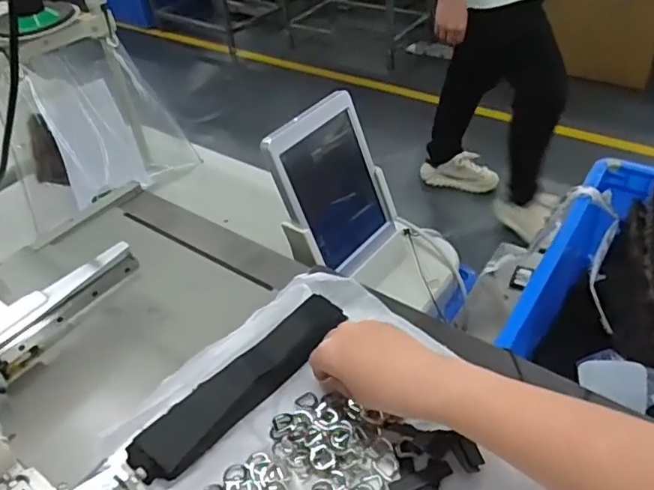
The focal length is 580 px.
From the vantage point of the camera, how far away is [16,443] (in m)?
0.50

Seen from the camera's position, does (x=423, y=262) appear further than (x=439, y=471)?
Yes

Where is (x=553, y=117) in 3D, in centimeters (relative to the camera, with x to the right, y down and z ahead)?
(63.5, -35.9, 162.5)

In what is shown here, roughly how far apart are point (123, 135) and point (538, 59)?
114.2cm

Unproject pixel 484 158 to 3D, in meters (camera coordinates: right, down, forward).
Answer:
(0.551, -0.304, 2.030)

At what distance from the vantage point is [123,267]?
1.946 ft

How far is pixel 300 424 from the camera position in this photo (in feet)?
1.58

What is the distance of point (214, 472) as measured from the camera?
45.9cm

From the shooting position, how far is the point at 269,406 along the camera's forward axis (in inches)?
19.73

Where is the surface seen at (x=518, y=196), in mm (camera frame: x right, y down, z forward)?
(601, -152, 1815)

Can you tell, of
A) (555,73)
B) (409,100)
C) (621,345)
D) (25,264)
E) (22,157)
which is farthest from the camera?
(409,100)

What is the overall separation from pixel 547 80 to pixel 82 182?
1243 mm

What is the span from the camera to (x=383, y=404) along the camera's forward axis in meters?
0.42

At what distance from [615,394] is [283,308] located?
1.299 feet

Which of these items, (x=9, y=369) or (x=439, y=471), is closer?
(x=439, y=471)

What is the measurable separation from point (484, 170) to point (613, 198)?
1240mm

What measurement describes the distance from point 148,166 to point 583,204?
709 mm

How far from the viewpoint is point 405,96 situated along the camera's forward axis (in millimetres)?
2144

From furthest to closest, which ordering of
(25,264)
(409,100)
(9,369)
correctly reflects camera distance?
(409,100) > (25,264) > (9,369)

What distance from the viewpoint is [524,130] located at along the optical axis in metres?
1.72

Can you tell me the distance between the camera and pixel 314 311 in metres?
0.55

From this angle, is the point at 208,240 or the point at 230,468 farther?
the point at 208,240

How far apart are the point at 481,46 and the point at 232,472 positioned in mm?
1601
